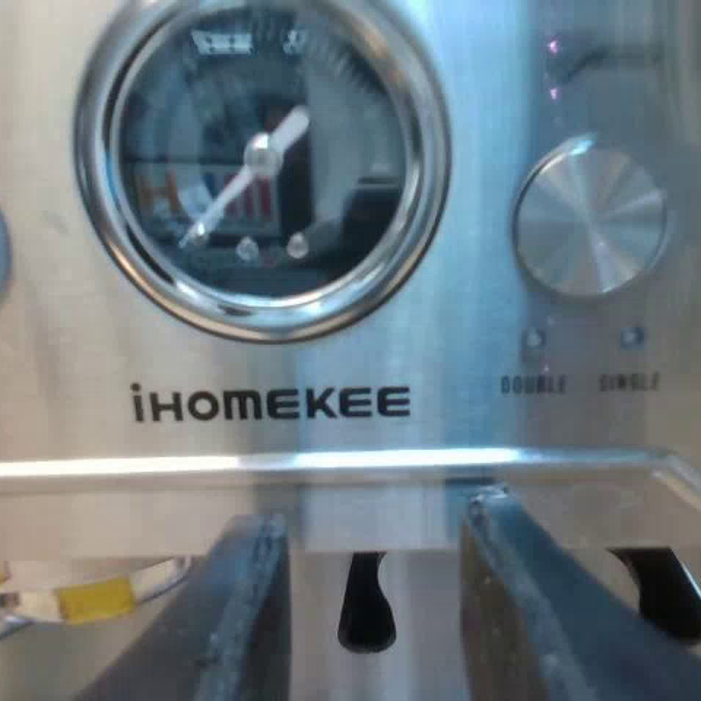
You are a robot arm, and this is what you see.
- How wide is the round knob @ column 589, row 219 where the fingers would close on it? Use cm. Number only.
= 2.0
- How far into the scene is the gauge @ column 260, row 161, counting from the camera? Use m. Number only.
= 0.119
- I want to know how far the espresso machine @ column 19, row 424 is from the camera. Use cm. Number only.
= 12.8
